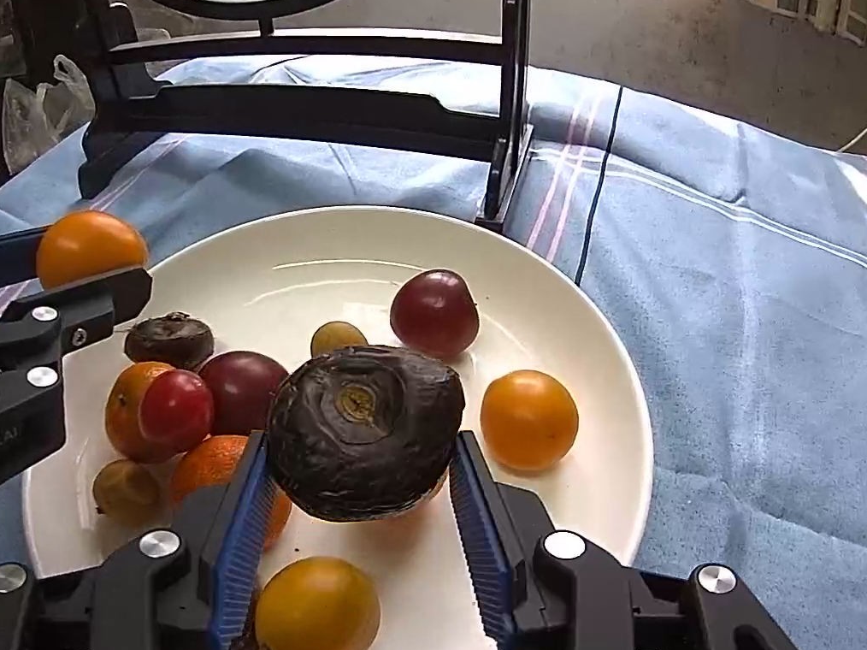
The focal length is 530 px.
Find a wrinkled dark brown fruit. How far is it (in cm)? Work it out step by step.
Pixel: (362, 430)
Edge pixels: (268, 434), (456, 434)
Size in pixels = 456 − 268 = 188 px
Actual size ≈ 4.2 cm
Distance from the camera = focal length × actual size ÷ size in pixels = 530 × 4.2 ÷ 188 = 11.8 cm
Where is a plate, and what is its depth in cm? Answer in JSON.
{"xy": [263, 283], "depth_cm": 27.7}
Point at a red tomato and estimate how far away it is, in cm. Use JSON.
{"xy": [178, 403], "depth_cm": 17.4}
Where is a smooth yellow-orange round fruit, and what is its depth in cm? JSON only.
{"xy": [320, 607], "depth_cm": 13.3}
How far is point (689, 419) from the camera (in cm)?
20.6
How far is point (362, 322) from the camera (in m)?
0.26
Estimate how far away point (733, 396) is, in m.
0.21
